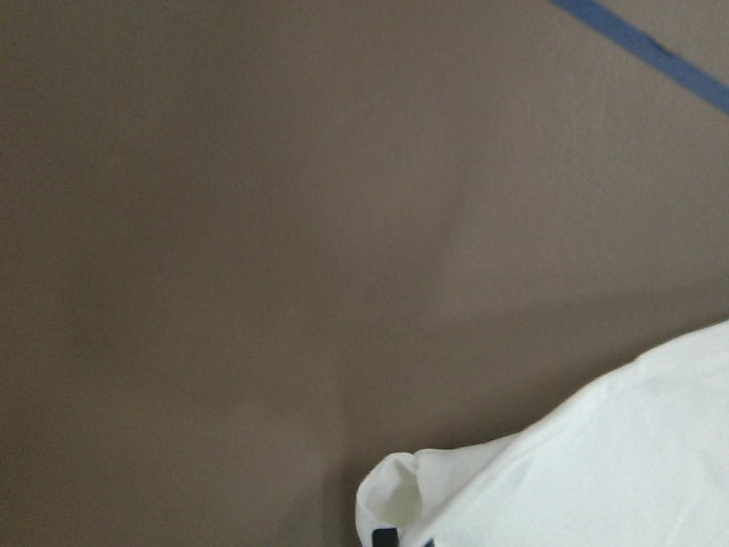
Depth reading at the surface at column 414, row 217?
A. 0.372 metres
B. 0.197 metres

B. 0.197 metres

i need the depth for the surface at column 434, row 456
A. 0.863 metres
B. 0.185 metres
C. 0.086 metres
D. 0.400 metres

B. 0.185 metres

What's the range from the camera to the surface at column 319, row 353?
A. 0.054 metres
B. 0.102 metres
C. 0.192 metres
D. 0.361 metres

C. 0.192 metres

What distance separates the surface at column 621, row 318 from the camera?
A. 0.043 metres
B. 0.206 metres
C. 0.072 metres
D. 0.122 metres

B. 0.206 metres

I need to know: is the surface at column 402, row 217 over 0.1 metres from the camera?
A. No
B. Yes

B. Yes

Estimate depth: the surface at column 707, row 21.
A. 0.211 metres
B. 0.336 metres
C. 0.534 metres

A. 0.211 metres

